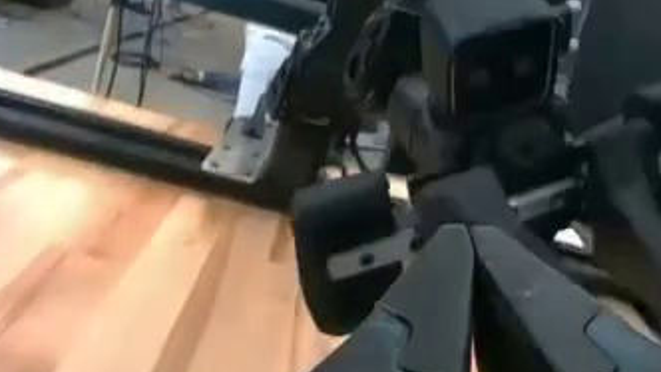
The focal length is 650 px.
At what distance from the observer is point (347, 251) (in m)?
0.238

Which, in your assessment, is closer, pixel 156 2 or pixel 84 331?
pixel 84 331

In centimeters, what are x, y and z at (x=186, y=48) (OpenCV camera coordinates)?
(-87.8, -85.4, 407.2)

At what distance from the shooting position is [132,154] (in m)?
0.606

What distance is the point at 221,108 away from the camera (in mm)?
3587

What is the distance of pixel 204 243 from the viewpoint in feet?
1.712

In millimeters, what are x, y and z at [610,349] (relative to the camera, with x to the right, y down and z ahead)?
(28, 16, 63)

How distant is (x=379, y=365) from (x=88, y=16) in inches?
199.53

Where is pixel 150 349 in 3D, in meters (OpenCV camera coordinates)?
(-0.102, 0.093, 0.393)

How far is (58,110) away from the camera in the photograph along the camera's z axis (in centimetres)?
65.3

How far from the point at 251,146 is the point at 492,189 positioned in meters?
0.480

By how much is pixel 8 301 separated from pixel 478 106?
0.302 meters

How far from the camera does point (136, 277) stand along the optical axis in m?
0.458

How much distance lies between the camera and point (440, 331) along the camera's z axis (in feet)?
0.226

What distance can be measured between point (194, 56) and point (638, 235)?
3938mm

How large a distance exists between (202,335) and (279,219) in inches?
7.55

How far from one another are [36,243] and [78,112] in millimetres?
234

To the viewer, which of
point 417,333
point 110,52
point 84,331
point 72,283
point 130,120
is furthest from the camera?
point 110,52

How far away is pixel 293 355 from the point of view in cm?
42.1

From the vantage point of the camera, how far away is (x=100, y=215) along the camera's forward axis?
519 mm

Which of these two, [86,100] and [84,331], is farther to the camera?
[86,100]

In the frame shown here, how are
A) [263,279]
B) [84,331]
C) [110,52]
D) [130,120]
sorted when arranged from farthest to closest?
[110,52] > [130,120] > [263,279] > [84,331]

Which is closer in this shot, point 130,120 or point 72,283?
point 72,283
